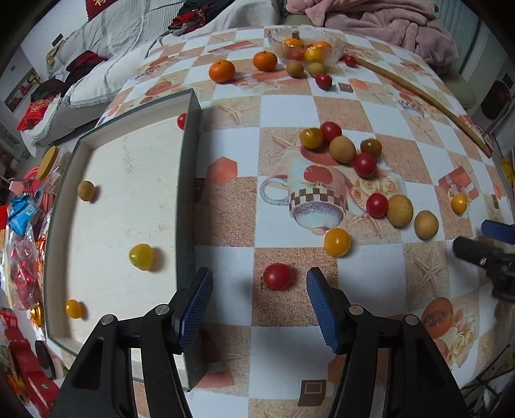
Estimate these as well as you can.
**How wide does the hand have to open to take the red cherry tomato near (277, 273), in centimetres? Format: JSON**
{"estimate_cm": 1.9}

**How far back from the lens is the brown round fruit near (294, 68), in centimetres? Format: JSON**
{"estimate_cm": 21.4}

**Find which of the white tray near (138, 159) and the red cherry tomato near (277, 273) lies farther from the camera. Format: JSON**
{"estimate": "white tray"}

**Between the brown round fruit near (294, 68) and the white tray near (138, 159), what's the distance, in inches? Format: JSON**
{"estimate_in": 9.3}

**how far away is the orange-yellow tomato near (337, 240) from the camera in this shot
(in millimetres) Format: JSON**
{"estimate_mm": 134}

